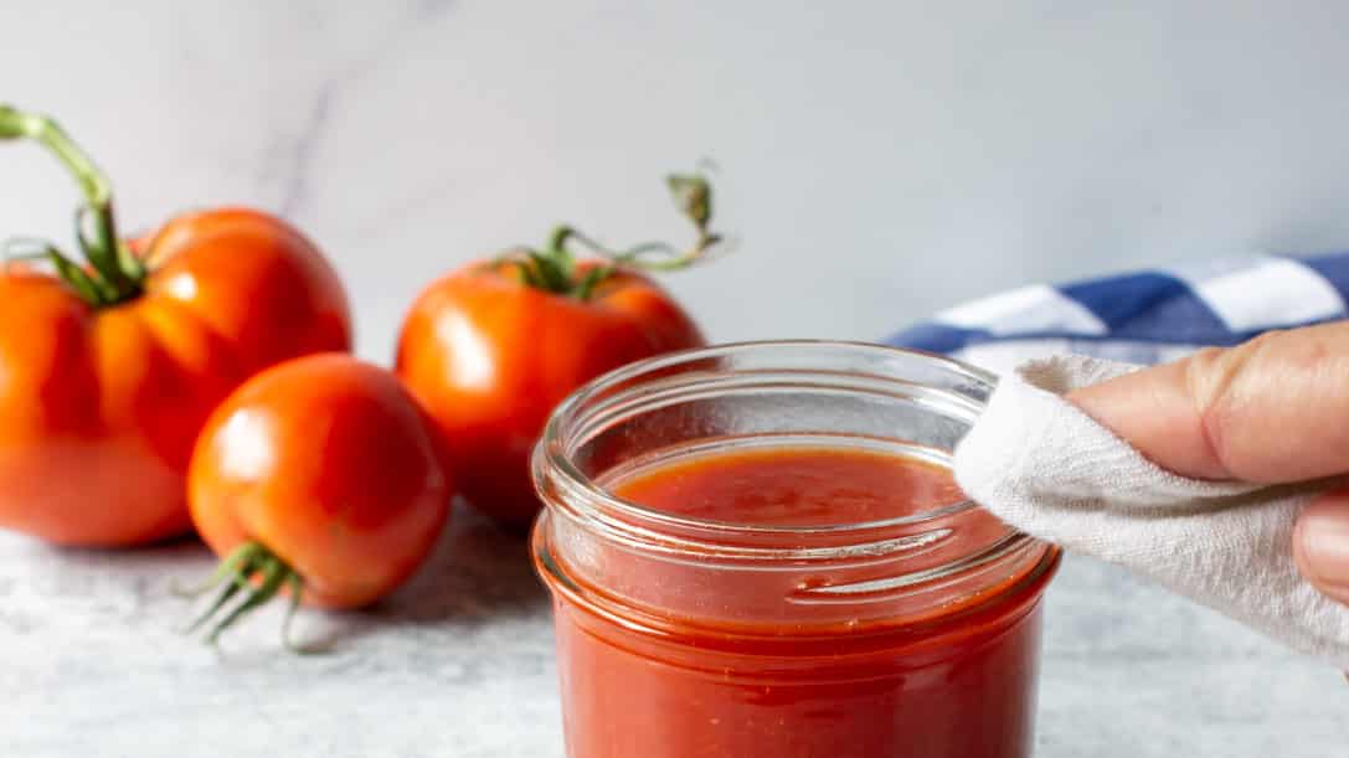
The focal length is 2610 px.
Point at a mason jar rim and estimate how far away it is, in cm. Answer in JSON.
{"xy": [760, 536], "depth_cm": 34.8}
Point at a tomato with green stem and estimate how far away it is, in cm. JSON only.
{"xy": [539, 341], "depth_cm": 60.0}
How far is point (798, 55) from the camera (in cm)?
65.2
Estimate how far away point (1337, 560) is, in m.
0.344
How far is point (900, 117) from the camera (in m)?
0.662
